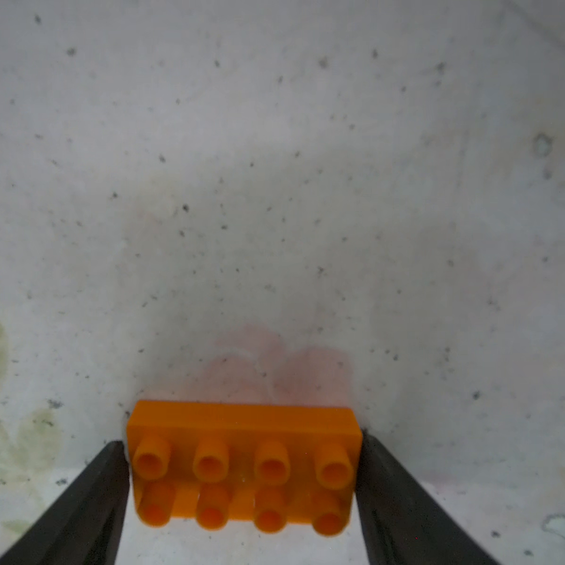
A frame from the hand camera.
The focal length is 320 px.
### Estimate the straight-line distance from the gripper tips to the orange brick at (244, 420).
The fingertips are 0.015 meters from the orange brick at (244, 420).

